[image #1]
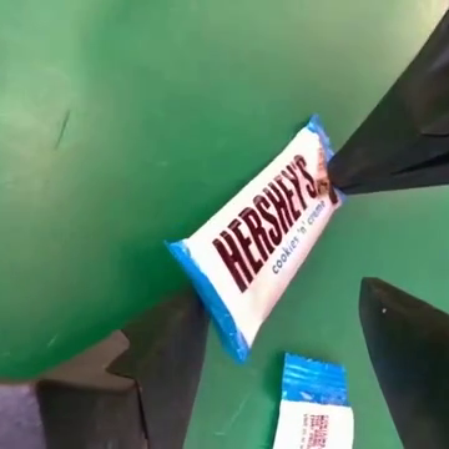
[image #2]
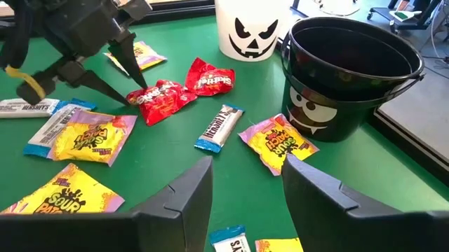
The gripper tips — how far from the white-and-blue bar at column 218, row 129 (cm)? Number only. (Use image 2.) 19.4
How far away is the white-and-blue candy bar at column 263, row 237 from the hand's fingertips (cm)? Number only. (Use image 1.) 1.8
